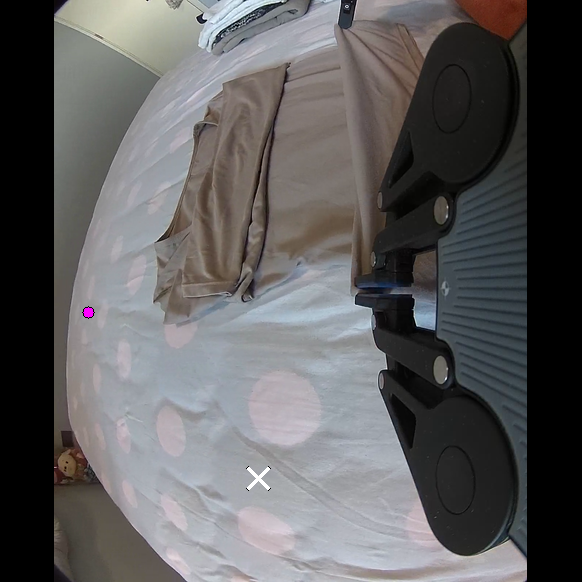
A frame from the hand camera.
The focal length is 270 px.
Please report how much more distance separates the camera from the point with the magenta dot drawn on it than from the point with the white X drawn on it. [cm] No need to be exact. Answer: 37
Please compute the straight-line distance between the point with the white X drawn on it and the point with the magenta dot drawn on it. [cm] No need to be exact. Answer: 67
